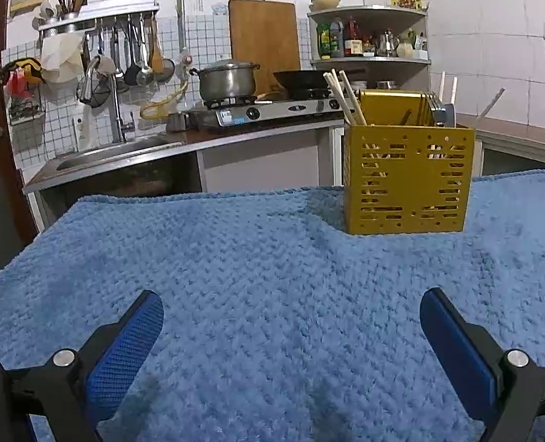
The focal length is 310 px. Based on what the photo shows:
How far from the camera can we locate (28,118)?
0.986 metres

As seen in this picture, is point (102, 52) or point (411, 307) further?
point (102, 52)

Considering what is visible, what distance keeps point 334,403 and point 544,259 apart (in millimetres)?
296

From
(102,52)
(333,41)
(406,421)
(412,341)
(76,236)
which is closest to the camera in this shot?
(406,421)

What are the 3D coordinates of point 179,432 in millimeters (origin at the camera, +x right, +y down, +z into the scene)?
(-58, 129, 154)

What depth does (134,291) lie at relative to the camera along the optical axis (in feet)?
0.949

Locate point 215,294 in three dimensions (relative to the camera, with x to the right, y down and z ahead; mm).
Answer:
(-53, 68, 282)

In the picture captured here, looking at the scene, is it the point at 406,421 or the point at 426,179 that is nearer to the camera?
the point at 406,421

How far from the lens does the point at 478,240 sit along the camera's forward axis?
12.54 inches

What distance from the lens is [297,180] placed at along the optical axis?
1.367 meters

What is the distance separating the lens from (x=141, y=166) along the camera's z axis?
1030 mm

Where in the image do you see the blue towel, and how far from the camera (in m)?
[239, 268], 0.319 m

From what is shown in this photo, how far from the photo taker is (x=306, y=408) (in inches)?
6.64

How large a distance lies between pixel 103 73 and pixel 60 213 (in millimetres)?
598

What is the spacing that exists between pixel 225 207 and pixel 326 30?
5.659 feet

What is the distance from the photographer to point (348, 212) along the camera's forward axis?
0.365m

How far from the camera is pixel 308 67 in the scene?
1.789m

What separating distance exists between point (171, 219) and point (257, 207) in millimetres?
127
